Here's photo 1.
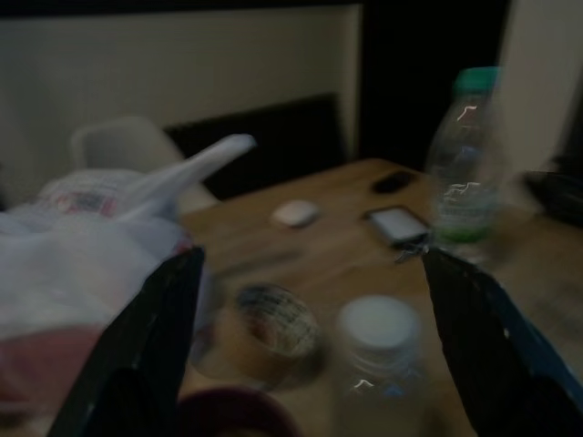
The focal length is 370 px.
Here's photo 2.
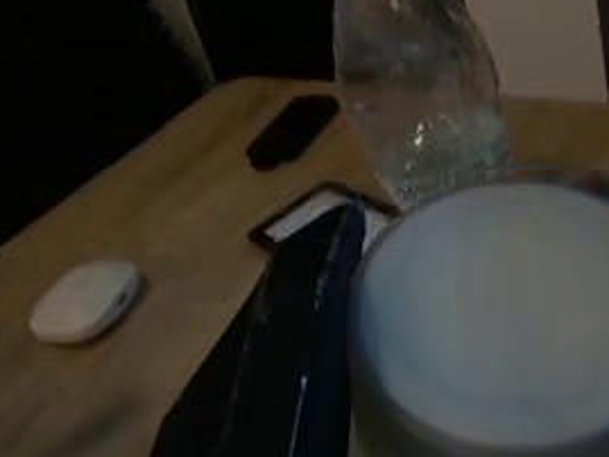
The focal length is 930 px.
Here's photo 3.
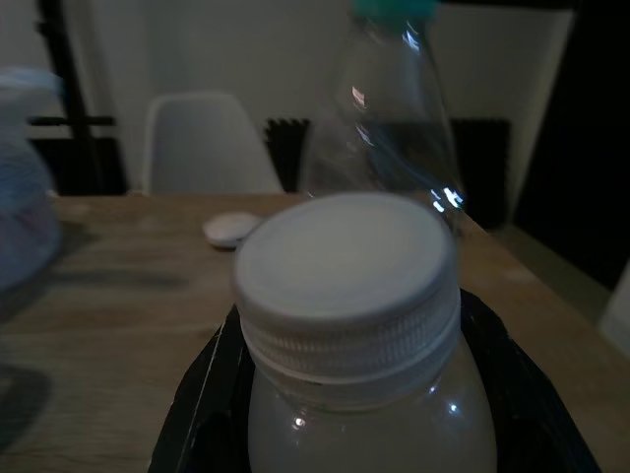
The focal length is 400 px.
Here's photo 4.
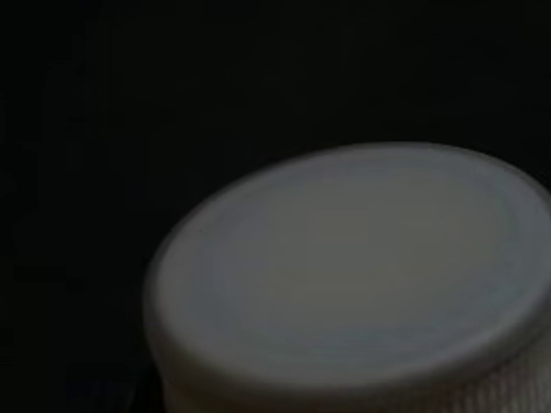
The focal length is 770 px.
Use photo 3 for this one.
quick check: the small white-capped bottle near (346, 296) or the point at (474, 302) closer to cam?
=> The small white-capped bottle near (346, 296)
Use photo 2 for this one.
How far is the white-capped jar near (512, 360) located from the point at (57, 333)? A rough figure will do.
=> 47 centimeters
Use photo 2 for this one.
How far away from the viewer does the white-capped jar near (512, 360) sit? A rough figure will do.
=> 9 centimeters
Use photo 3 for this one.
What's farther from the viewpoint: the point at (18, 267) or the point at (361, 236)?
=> The point at (18, 267)
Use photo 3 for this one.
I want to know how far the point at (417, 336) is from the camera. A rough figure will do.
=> 6 centimeters
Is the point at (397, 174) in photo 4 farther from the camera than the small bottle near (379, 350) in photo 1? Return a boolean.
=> False
